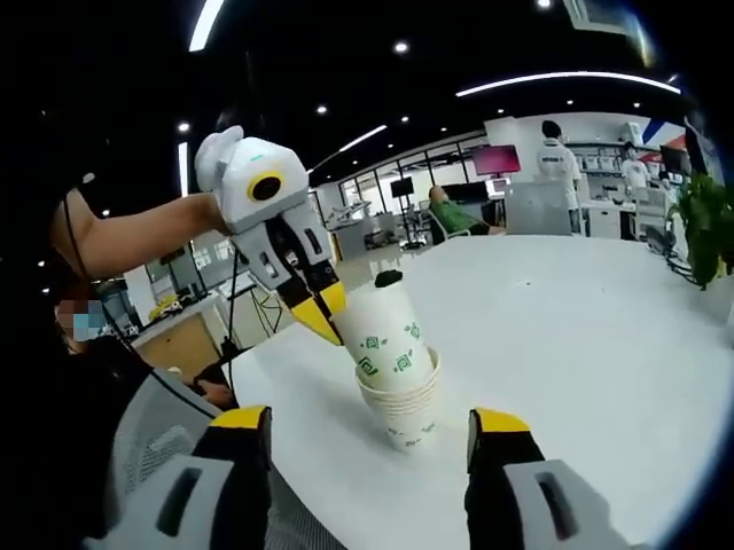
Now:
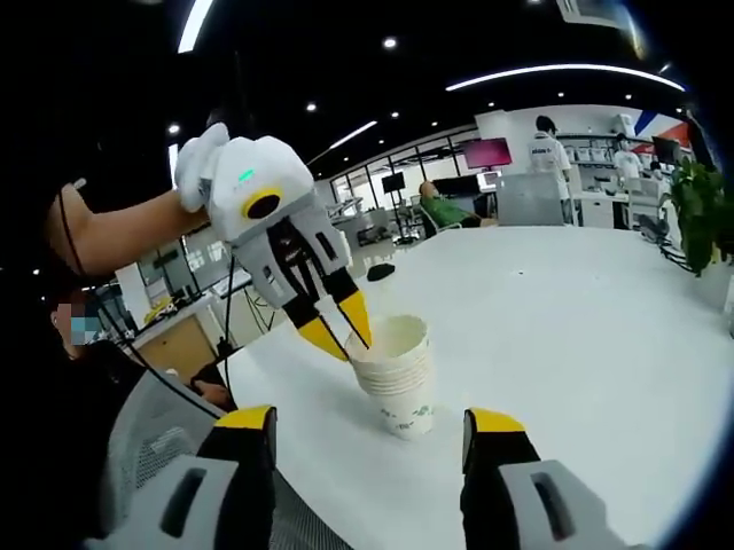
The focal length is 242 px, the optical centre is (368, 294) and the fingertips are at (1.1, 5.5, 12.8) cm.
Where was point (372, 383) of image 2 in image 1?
[373, 390]
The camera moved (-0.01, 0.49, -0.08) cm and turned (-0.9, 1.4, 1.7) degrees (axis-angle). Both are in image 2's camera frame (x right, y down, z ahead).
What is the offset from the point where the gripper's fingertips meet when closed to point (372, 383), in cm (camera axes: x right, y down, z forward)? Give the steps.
In image 1: (373, 390)
Lens distortion: small
Without the rotation = (373, 390) rotated by (0.9, -1.4, -1.7) degrees = (370, 385)
Shift in x = 370 - 372 = -2 px, too small to triangulate
Estimated depth: about 19.0 cm
Right of the camera: about 0.3 cm
Down from the camera: about 7.4 cm
Offset = (right, down, depth) - fingertips = (0.3, 7.4, 19.0) - (1.1, 5.5, 12.8) = (-0.8, 1.9, 6.2) cm
Is that point where the fingertips would close? no
